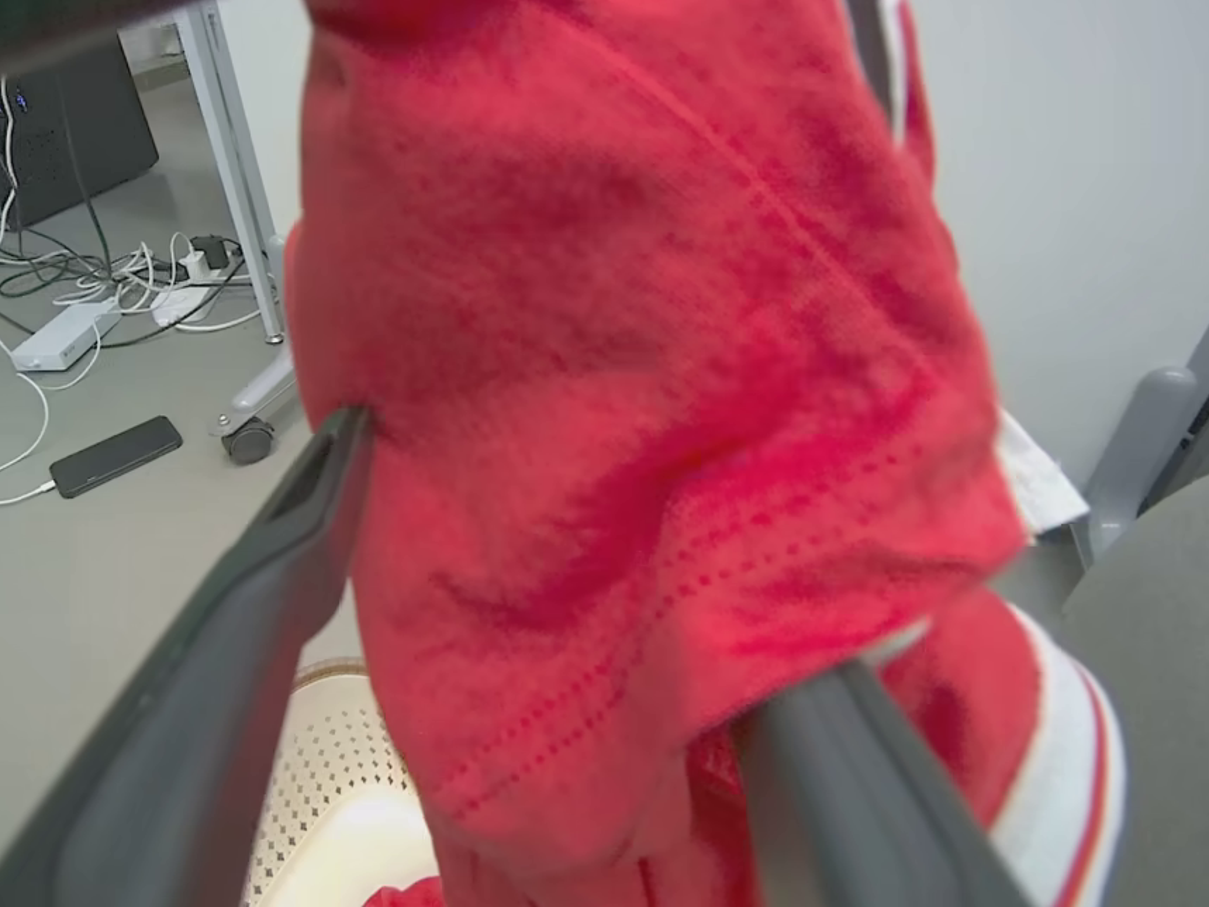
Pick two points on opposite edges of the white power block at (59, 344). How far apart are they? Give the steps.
True size ≈ 20.0 cm
Edges: (26, 371), (112, 301)
Size in the image = √((112 − 26)² + (371 − 301)²) = 111 px
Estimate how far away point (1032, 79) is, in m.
0.488
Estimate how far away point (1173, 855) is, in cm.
26.8
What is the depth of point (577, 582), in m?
0.085
